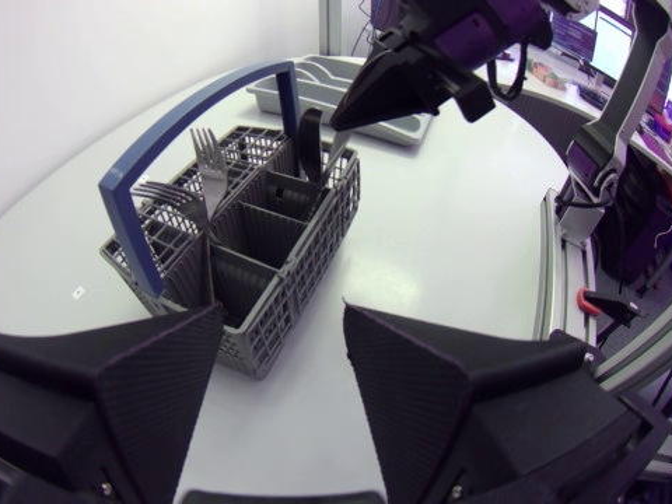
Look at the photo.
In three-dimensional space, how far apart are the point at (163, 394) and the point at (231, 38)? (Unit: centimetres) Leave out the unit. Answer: 103
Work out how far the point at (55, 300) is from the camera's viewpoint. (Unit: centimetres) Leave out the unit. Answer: 29
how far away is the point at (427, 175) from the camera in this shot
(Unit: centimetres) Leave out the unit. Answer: 49
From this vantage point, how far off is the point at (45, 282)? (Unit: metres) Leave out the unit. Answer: 0.30
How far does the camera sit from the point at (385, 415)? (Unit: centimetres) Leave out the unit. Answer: 8
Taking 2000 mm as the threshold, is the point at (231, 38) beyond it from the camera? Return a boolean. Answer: False
